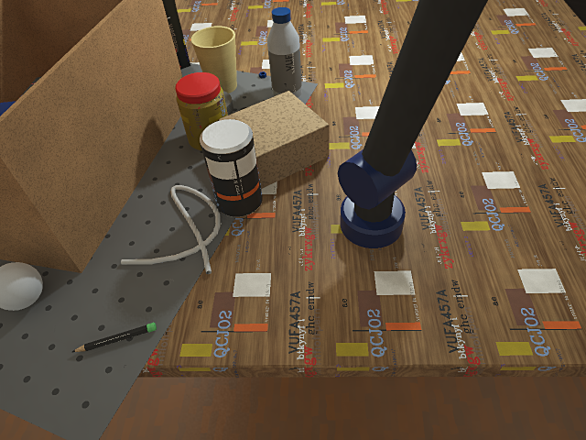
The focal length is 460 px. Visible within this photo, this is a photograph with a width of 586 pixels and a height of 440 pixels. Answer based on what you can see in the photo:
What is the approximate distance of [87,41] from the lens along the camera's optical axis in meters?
0.542

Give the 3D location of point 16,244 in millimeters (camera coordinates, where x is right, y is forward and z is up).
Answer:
(-344, 568, -30)

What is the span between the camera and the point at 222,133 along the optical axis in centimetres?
56.5

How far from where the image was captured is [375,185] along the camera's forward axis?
19.64 inches

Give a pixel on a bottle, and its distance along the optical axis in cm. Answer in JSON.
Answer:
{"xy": [284, 54], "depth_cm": 74.9}

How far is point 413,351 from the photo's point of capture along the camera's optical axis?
493 millimetres

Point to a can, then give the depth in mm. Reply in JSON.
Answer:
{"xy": [232, 167], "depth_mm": 563}

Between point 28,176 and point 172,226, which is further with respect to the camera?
point 172,226

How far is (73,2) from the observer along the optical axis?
2.368ft

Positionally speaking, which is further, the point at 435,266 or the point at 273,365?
the point at 435,266

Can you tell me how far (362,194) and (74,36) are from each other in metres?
0.580

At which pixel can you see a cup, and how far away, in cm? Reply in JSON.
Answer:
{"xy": [217, 55], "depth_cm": 77.2}

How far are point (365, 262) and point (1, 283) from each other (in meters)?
0.425

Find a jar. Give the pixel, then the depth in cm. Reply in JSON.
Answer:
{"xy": [200, 104], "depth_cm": 66.7}

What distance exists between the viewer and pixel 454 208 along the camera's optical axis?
24.59 inches

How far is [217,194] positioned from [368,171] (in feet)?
0.707

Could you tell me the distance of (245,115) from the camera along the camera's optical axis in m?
0.688

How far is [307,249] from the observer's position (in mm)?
592

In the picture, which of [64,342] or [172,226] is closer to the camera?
[64,342]

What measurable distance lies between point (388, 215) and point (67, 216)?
1.282 feet

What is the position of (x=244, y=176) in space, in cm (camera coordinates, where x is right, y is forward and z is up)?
(-6.2, 58.1, 5.5)
